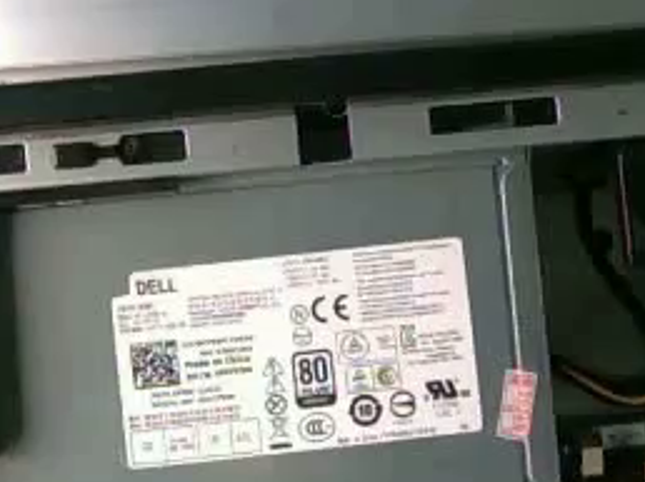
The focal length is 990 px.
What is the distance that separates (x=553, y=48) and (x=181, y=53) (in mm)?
199

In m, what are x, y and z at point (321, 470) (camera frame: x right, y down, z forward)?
(0.000, 0.050, 0.216)

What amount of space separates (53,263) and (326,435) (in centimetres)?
7.0

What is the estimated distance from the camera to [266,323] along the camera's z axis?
0.216m

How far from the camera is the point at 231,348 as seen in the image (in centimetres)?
21.6

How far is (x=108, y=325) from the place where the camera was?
0.217 meters

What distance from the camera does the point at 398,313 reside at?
216 mm

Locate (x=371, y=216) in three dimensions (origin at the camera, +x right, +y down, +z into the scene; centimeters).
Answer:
(1.1, -0.6, 21.6)

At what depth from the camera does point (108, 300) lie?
0.217m

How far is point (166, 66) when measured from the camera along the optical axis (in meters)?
0.375

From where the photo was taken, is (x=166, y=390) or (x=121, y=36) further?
(x=121, y=36)

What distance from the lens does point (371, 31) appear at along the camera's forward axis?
37.3cm

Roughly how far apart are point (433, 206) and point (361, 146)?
0.022 metres

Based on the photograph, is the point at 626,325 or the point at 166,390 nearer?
the point at 166,390

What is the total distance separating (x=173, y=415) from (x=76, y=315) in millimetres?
30

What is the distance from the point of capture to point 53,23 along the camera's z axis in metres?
0.376

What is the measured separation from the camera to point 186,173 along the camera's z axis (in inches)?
8.17

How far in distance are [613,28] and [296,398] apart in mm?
226

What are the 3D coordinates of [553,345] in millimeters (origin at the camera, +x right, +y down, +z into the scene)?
(85, 38, 362)

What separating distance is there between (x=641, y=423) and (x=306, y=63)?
0.214 metres

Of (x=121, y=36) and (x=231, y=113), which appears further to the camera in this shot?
(x=121, y=36)
